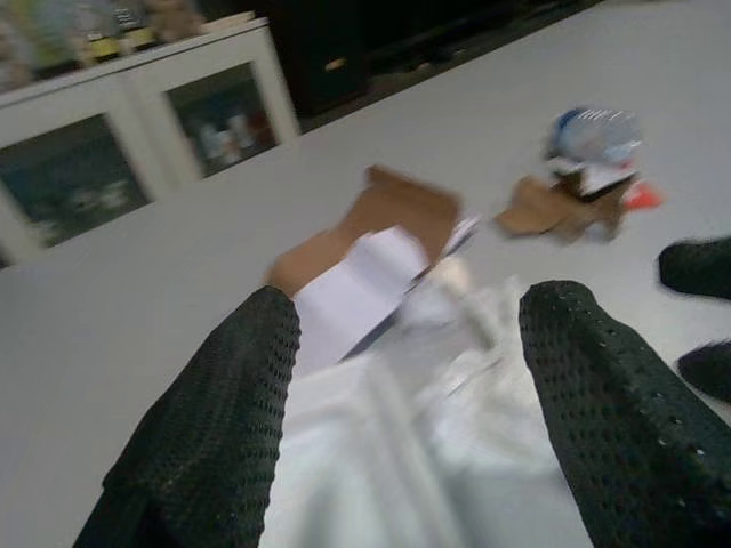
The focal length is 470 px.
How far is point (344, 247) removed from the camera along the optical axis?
37.0 centimetres

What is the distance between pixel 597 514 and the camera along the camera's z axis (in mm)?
71

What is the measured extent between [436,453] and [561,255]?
203mm

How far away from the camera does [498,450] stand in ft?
0.80

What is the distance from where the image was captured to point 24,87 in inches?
40.76

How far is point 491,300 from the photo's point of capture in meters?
0.34

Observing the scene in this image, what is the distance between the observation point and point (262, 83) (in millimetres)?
1126

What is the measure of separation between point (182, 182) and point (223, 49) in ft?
1.02

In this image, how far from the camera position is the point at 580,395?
75 mm

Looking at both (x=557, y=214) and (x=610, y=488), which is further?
(x=557, y=214)

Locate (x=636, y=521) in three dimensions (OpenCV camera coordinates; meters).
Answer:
(0.036, 0.033, 0.061)

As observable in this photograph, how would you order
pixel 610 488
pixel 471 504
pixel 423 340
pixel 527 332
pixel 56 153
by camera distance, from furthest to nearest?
1. pixel 56 153
2. pixel 423 340
3. pixel 471 504
4. pixel 527 332
5. pixel 610 488

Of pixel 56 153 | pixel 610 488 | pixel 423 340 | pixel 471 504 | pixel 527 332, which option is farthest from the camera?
pixel 56 153

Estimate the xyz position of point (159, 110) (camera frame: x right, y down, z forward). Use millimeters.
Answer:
(-450, -354, 996)

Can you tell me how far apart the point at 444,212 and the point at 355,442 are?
172mm

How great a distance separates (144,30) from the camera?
1167 millimetres

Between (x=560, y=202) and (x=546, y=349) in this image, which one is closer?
(x=546, y=349)

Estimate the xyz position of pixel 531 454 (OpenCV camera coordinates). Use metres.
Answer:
(0.084, 0.093, 0.238)

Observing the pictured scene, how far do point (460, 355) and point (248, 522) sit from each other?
0.25m

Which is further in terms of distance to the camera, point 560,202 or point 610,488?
point 560,202

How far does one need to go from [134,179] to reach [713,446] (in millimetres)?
1141

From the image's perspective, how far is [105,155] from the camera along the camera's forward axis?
3.173 ft

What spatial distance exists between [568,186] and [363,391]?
0.25 m
